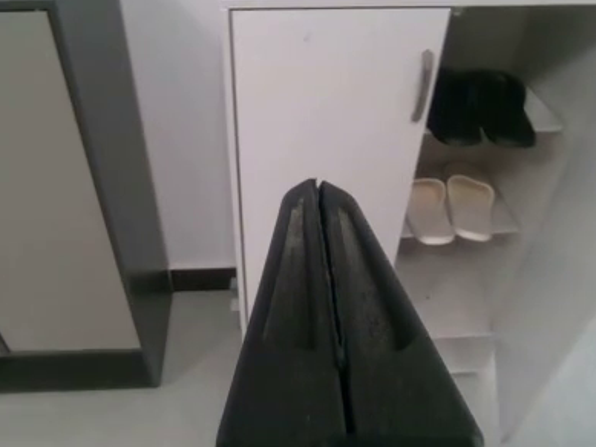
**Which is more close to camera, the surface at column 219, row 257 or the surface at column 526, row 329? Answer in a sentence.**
Of the surface at column 219, row 257 and the surface at column 526, row 329, nearest the camera position is the surface at column 526, row 329.

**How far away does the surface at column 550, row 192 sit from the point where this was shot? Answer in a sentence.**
In this image, the depth of the surface at column 550, row 192 is roughly 750 millimeters.

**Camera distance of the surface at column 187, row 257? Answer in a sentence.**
In camera coordinates, the surface at column 187, row 257 has a depth of 1077 millimeters.

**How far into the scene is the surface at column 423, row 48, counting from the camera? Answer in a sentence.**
In this image, the depth of the surface at column 423, row 48 is roughly 567 millimeters.

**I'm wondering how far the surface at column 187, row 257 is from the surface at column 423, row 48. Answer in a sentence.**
In the real scene, the surface at column 423, row 48 and the surface at column 187, row 257 are separated by 692 millimeters, point to point.

